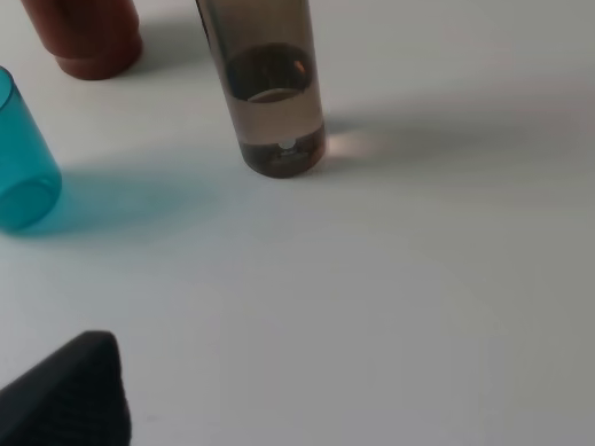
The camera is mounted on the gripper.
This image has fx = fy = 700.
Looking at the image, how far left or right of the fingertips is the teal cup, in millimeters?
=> left by 206 mm
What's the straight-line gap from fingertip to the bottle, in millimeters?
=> 297 mm
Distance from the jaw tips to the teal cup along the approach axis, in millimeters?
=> 304 mm
